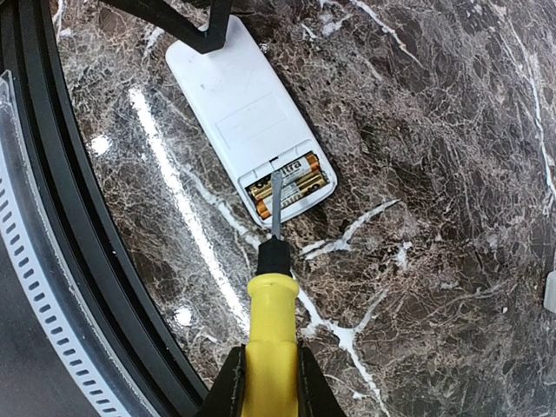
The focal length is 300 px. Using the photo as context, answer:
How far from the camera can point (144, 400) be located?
19.9cm

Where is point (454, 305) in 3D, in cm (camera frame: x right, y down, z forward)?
(13.8, 7.2, 18.5)

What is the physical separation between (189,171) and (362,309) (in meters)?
0.147

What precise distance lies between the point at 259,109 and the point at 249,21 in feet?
0.240

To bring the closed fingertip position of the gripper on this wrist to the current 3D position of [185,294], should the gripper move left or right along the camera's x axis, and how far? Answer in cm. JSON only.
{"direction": "left", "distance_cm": 5.8}

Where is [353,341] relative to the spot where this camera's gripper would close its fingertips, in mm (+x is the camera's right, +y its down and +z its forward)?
(58, 41, 96)

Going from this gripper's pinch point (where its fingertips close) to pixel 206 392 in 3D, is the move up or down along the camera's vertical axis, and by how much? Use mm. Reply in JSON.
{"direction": "down", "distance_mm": 90}

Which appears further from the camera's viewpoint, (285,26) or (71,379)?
(71,379)

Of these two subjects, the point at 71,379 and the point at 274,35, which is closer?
the point at 274,35

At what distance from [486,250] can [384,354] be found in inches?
4.27

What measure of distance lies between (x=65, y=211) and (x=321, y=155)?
0.190 metres

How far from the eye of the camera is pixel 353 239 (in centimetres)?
18.4

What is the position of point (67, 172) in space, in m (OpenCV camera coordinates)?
(-0.153, -0.028, 0.188)

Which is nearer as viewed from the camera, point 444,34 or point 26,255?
point 444,34

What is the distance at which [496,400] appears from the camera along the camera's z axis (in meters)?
0.191

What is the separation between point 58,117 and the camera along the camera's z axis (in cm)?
18.6

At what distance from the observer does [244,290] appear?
0.622 feet

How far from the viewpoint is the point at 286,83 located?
17.8 cm

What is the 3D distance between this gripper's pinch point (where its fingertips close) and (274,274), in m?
0.031

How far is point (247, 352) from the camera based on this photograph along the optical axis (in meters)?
0.086

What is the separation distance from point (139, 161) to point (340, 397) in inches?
8.95

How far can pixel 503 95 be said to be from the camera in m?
0.171

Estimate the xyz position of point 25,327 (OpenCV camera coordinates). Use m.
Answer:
(-0.230, 0.112, 0.199)

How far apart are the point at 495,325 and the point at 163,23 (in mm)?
310

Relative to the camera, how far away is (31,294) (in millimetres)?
196
